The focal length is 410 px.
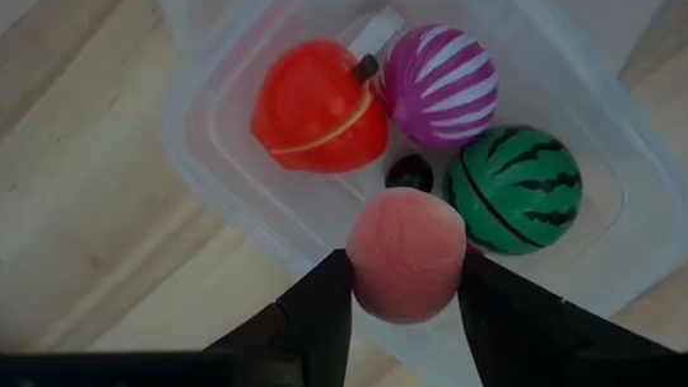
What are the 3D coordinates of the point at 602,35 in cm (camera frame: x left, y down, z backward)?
(-13.0, -8.0, -20.0)

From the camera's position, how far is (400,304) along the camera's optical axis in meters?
0.095

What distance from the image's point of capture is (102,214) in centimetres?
23.7

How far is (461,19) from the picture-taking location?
201mm

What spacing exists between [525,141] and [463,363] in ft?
0.529

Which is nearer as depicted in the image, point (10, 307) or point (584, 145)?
point (584, 145)

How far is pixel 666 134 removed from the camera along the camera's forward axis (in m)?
0.217

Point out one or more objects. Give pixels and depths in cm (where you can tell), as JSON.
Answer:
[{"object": "round pink-peach toy fruit", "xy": [405, 253], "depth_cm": 9.6}, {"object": "clear shallow plastic tupperware", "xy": [224, 159]}]

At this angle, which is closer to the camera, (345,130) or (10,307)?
(345,130)

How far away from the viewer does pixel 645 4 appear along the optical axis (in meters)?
0.196

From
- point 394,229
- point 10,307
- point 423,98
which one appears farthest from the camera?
point 10,307

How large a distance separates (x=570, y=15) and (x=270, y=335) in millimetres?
214

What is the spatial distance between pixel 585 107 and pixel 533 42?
46 millimetres

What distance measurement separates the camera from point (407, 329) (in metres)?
0.255

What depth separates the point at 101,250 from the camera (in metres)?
0.243

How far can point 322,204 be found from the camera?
23.0 cm

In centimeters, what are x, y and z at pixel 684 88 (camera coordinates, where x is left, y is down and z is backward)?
(-18.3, -5.6, -20.9)

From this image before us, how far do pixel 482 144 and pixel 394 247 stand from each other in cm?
10.1
